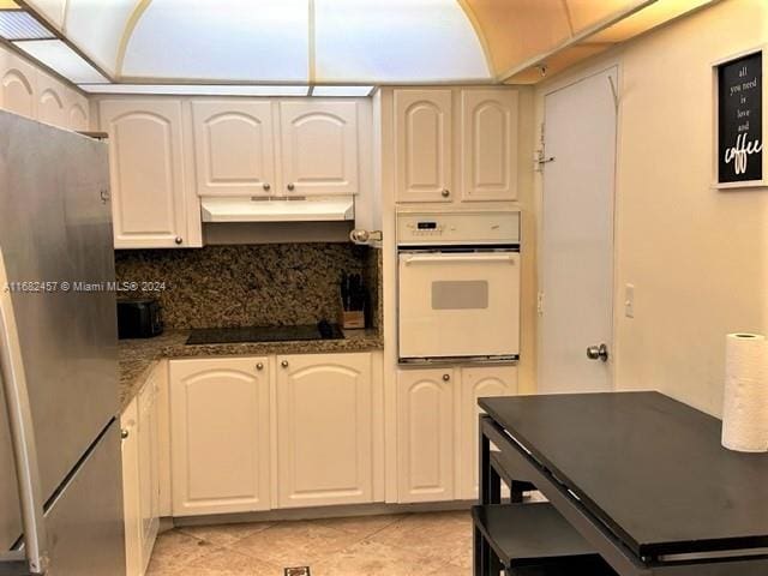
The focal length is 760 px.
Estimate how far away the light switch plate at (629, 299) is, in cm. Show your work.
Endpoints: (629, 283), (629, 318)
Real size ≈ 12.0 cm
Size in the image = 318 - 283 = 35 px
Distance = focal length * real size / size in the image = 760 * 12.0 / 35 = 260.6 cm
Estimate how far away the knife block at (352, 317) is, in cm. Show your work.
Endpoints: (339, 319), (365, 319)
Real size ≈ 13.2 cm
Size in the image = 365 - 339 = 26 px
Distance = focal length * real size / size in the image = 760 * 13.2 / 26 = 385.8 cm
